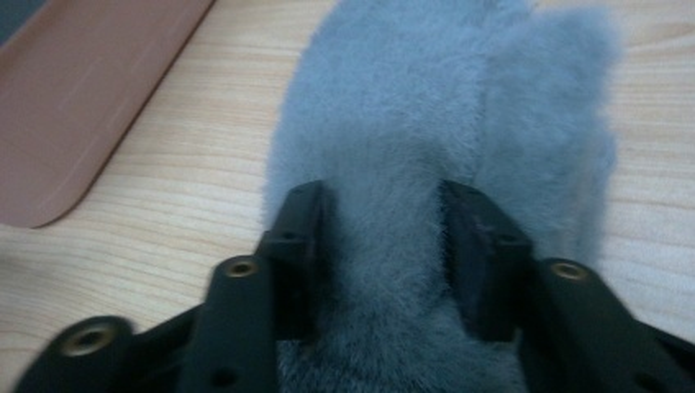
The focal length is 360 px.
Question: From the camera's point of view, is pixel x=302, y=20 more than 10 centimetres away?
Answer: Yes

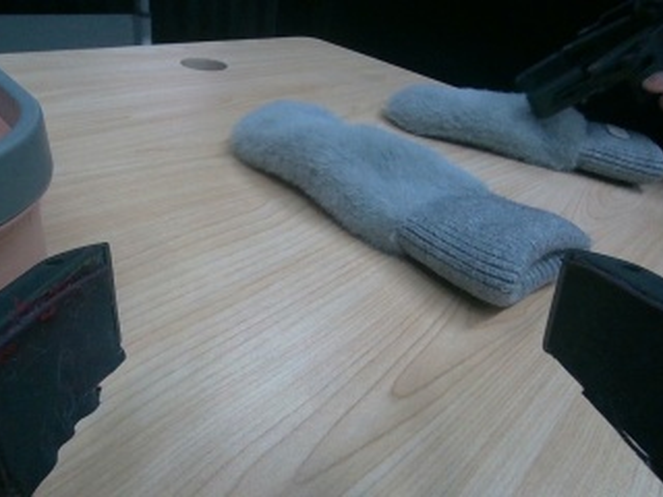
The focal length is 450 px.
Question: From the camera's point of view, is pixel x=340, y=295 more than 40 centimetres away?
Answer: No

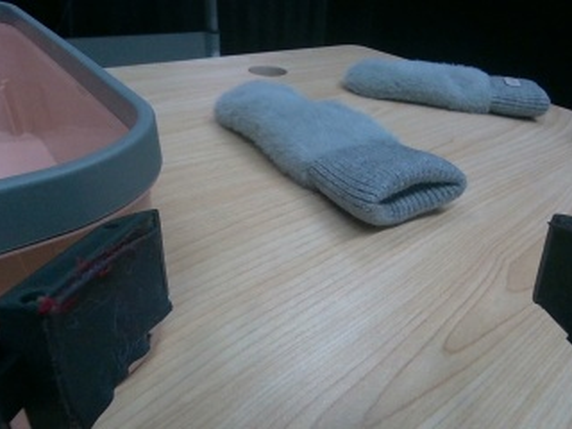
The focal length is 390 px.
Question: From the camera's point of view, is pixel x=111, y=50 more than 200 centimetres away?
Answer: No

